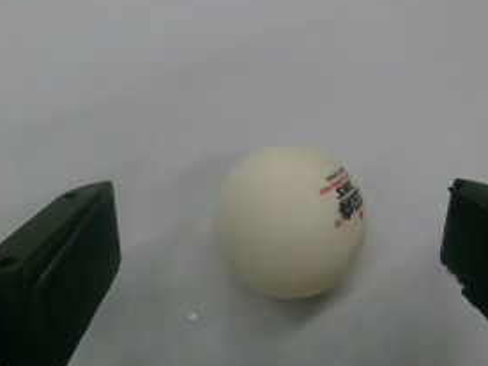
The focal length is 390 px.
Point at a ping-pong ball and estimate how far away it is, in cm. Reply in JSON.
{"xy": [290, 225], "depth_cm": 8.6}
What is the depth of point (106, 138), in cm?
13.4
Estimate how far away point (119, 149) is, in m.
0.133
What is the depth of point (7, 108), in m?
0.137
